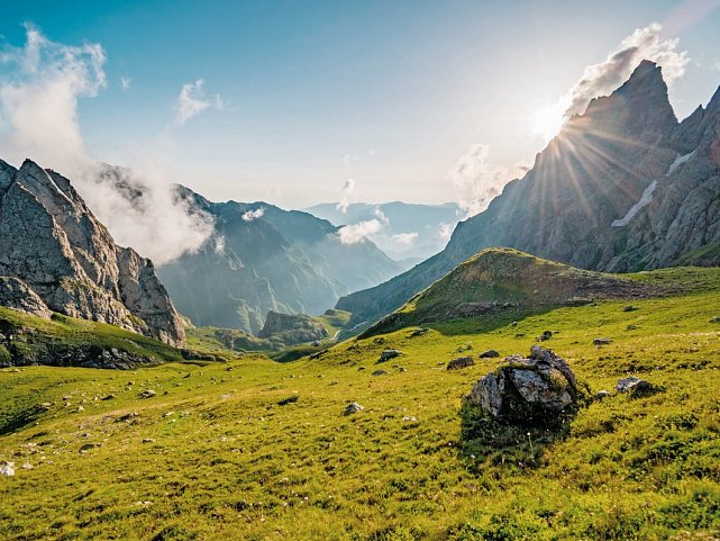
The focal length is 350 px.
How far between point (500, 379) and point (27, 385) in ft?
307

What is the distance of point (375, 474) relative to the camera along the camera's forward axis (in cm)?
1769

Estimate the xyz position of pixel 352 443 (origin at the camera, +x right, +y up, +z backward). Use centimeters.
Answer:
(-52, -1081, -2187)

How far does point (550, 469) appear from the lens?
15.0m

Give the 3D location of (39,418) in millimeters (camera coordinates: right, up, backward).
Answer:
(-46736, -21746, -50141)

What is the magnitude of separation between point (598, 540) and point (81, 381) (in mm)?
95974

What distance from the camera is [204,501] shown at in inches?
696

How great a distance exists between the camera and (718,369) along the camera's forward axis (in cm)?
2120

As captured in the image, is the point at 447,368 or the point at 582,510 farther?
the point at 447,368

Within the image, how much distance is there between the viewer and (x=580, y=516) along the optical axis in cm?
1150

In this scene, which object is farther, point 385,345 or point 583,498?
point 385,345

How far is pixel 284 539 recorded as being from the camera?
1359 centimetres

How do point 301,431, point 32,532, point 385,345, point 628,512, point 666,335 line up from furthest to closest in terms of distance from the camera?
point 385,345 → point 666,335 → point 301,431 → point 32,532 → point 628,512

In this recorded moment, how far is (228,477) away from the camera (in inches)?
782

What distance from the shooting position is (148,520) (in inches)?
657

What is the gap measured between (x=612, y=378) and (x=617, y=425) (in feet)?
27.6

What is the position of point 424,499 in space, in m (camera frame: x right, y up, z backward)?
(2.69, -9.75, -14.98)

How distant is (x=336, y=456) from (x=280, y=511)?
5165 mm

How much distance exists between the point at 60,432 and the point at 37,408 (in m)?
21.4

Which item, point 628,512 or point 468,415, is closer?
point 628,512

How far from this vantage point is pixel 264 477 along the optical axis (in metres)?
19.5

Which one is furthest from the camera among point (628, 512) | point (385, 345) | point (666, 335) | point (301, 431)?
point (385, 345)

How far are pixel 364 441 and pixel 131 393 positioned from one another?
60.5 meters
